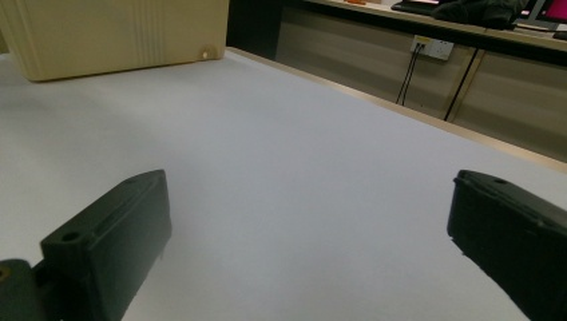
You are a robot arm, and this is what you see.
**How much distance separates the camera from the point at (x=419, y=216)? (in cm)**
25.1 cm

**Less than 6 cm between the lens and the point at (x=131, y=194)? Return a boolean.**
false

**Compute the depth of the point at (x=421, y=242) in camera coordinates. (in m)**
0.225 m

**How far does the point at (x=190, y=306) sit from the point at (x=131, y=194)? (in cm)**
12.0 cm

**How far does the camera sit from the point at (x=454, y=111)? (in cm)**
139.2 cm

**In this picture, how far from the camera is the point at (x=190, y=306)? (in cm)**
16.5 cm

